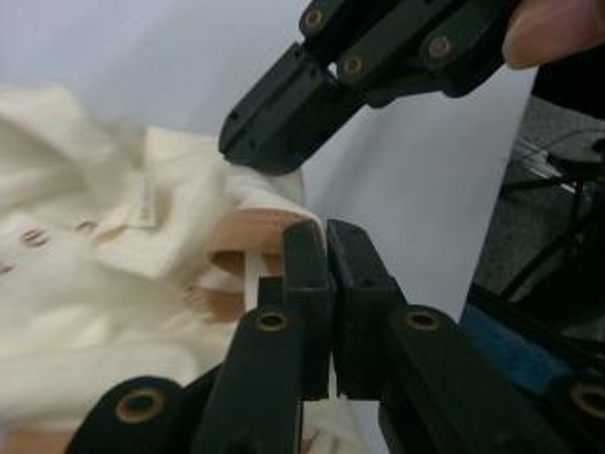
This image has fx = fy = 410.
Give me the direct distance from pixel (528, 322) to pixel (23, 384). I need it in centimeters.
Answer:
35.6 cm.
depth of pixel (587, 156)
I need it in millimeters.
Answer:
1166 mm.
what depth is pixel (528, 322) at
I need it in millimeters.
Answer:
348 mm.
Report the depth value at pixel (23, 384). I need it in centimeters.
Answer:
13.8 cm.
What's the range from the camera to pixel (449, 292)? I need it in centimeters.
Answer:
19.5 cm.
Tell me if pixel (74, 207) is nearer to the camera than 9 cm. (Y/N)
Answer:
N.
